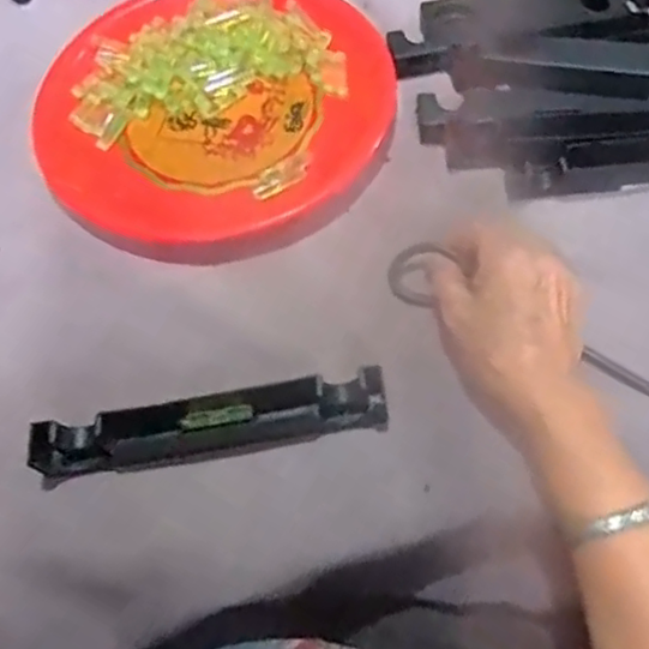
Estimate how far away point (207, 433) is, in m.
0.419
